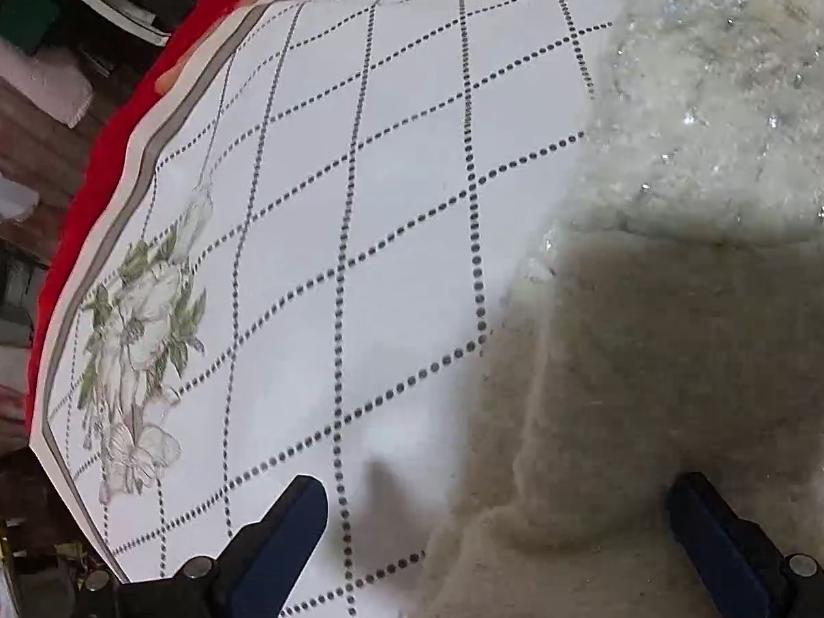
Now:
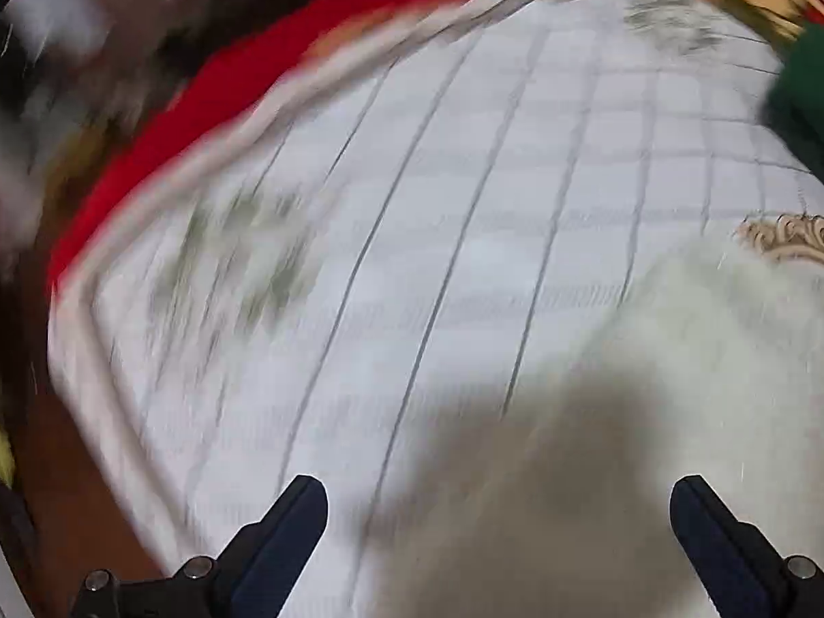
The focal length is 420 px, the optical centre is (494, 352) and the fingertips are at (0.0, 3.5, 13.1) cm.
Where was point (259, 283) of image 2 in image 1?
[160, 334]
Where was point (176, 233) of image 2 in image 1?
[86, 331]
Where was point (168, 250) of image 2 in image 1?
[83, 351]
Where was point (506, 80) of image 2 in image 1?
out of view
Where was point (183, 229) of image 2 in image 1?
[93, 322]
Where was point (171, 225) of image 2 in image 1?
[81, 325]
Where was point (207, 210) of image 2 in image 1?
[106, 293]
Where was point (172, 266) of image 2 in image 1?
[89, 365]
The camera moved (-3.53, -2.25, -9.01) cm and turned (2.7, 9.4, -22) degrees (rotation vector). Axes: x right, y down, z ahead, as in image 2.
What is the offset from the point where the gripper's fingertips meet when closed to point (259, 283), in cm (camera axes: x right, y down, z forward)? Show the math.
In image 1: (160, 334)
Lens distortion: too large to triangulate
Depth ~ 21.7 cm
Right of the camera ~ -13.9 cm
Down from the camera ~ -4.1 cm
From the fingertips = (right, down, depth) - fingertips = (-13.9, -4.1, 21.7) - (0.0, 3.5, 13.1) = (-13.9, -7.6, 8.6) cm
Between the fingers? no
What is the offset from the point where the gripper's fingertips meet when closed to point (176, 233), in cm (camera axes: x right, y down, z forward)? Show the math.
In image 1: (86, 331)
Lens distortion: too large to triangulate
Depth ~ 21.7 cm
Right of the camera ~ -21.8 cm
Down from the camera ~ -8.2 cm
From the fingertips = (right, down, depth) - fingertips = (-21.8, -8.2, 21.7) - (0.0, 3.5, 13.1) = (-21.8, -11.7, 8.6) cm
Between the fingers? no
